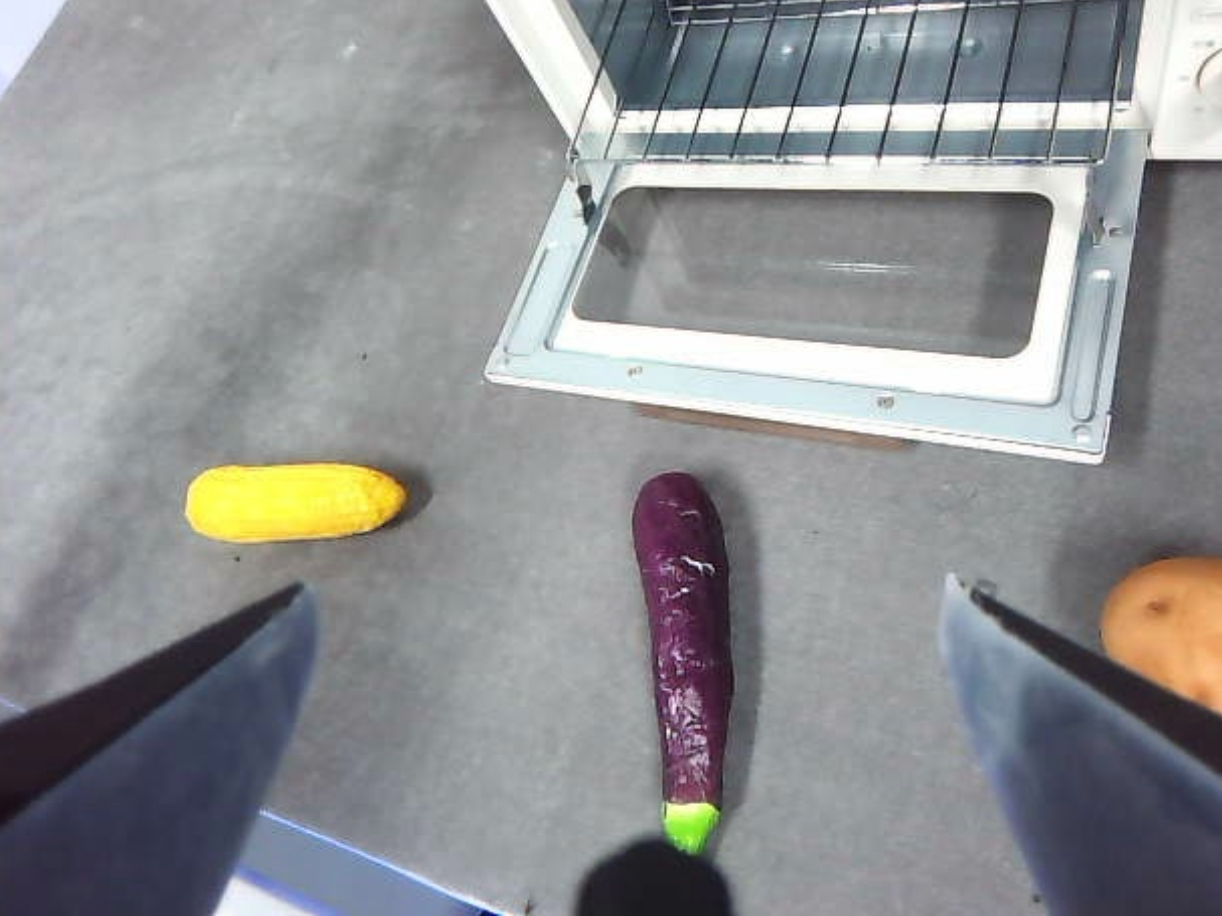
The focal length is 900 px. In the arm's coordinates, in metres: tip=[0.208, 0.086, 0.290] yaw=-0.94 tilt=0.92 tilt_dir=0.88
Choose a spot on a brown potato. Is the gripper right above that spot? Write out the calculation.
Brown potato: at (1190, 641)
Going straight down, the gripper lands at: (844, 823)
Gap right in the image: about 0.125 m
Gap up in the image: about 0.047 m
Image right, in the arm's axes = (cos(yaw), sin(yaw)) = (cos(-0.94), sin(-0.94)) = (0.590, -0.808)
Image up, in the arm's axes = (-sin(yaw), cos(yaw)) = (0.808, 0.590)
Move = gap right * image right + gap up * image up = 0.125 * (0.590, -0.808) + 0.047 * (0.808, 0.590) = (0.112, -0.073) m
Goal = tip + move = (0.208, 0.086) + (0.112, -0.073) = (0.320, 0.013) m
Length of the move = sqrt(0.112^2 + (-0.073)^2) = 0.134 m
Lined up (within 0.02 m)? 0.134 >= 0.02, so no
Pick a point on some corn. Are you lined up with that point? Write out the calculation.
Corn: at (294, 500)
Going straight down, the gripper lands at: (844, 823)
Gap right in the image: about -0.267 m
Gap up in the image: about 0.159 m
Image right, in the arm's axes = (cos(yaw), sin(yaw)) = (cos(-0.94), sin(-0.94)) = (0.590, -0.808)
Image up, in the arm's axes = (-sin(yaw), cos(yaw)) = (0.808, 0.590)
Move = gap right * image right + gap up * image up = -0.267 * (0.590, -0.808) + 0.159 * (0.808, 0.590) = (-0.029, 0.310) m
Goal = tip + move = (0.208, 0.086) + (-0.029, 0.310) = (0.179, 0.396) m
Length of the move = sqrt((-0.029)^2 + 0.310^2) = 0.311 m
Lined up (within 0.02 m)? 0.311 >= 0.02, so no
